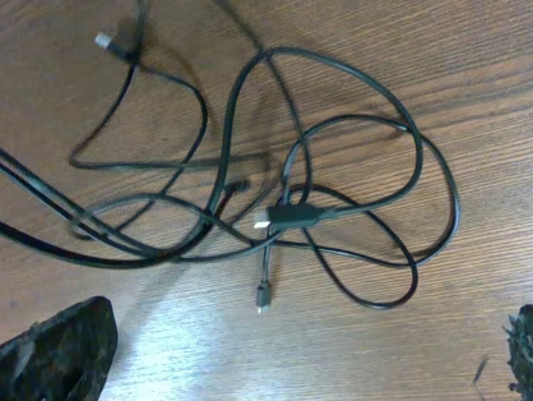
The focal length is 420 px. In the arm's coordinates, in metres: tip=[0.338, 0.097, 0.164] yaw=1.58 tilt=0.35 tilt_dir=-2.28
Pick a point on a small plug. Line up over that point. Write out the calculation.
Small plug: pixel (263, 291)
Where the gripper would land: (393, 175)
Error right in the image ≈ -0.089 m
Error up in the image ≈ -0.090 m
Image right, in the arm's axes = (cos(yaw), sin(yaw)) = (cos(1.58), sin(1.58)) = (-0.009, 1.000)
Image up, in the arm's axes = (-sin(yaw), cos(yaw)) = (-1.000, -0.009)
Move = error right * image right + error up * image up = -0.089 * (-0.009, 1.000) + (-0.090) * (-1.000, -0.009) = (0.091, -0.088) m
Target = tip + move = (0.338, 0.097) + (0.091, -0.088) = (0.429, 0.009) m
Distance to move = sqrt(0.091^2 + (-0.088)^2) = 0.127 m
Lined up to begin with (within 0.02 m)? 0.127 >= 0.02, so no
